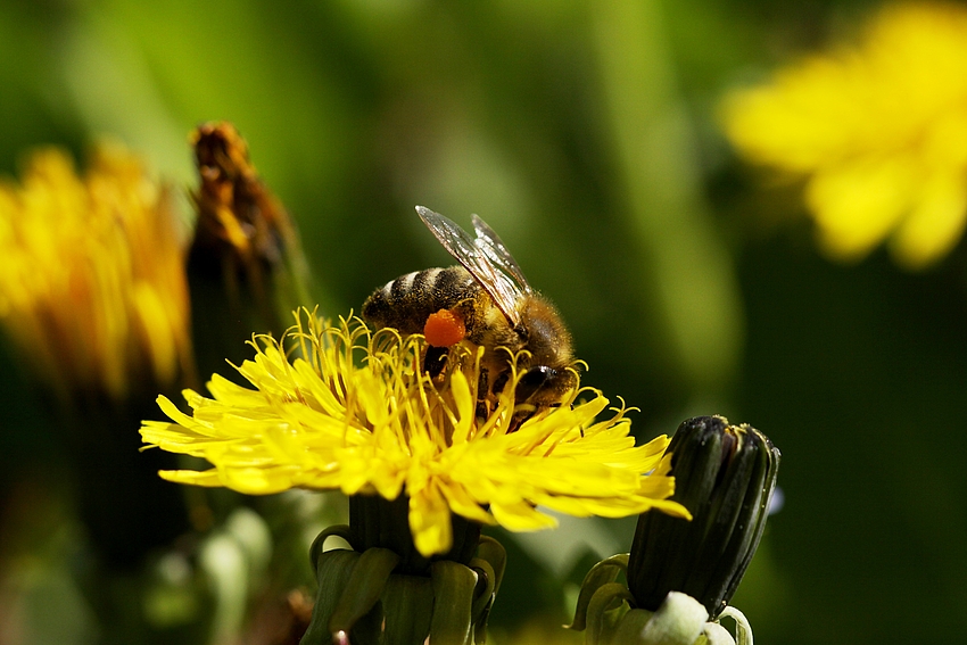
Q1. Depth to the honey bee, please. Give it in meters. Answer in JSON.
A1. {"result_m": 0.100}

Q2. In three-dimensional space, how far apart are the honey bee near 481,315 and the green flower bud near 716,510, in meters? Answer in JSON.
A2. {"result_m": 0.019}

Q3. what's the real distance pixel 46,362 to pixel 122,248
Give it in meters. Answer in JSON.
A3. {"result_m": 0.010}

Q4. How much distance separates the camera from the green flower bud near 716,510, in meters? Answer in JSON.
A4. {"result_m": 0.089}

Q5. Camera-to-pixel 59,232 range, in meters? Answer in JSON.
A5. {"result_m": 0.113}

